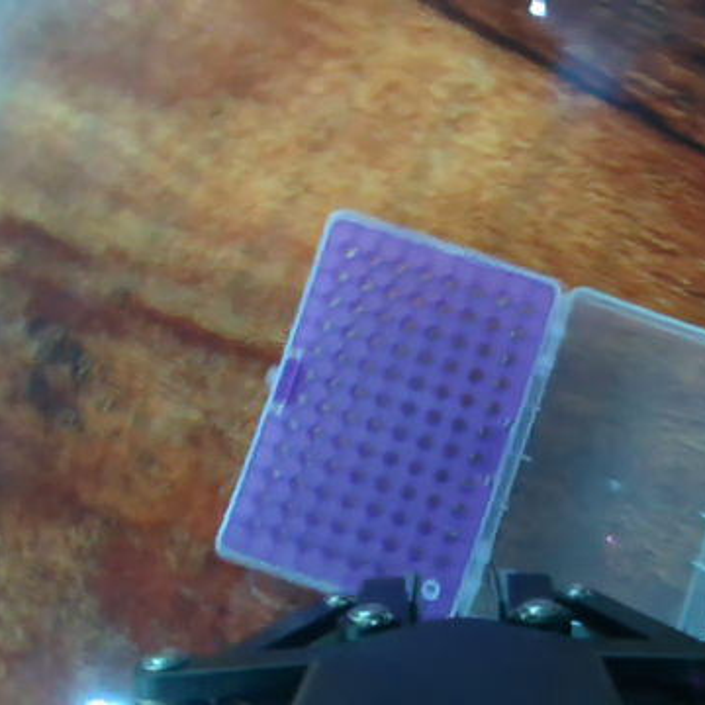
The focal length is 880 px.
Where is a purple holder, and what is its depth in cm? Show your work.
Pixel: (375, 482)
Endpoints: (276, 381), (508, 458)
Apparent size = sqrt((508 - 276)^2 + (458 - 381)^2) = 244 px
Real size ≈ 7.9 cm
Distance from the camera = focal length * real size / apparent size = 880 * 7.9 / 244 = 28.5 cm
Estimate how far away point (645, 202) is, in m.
0.327
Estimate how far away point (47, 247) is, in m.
0.337
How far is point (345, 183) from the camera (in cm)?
33.3
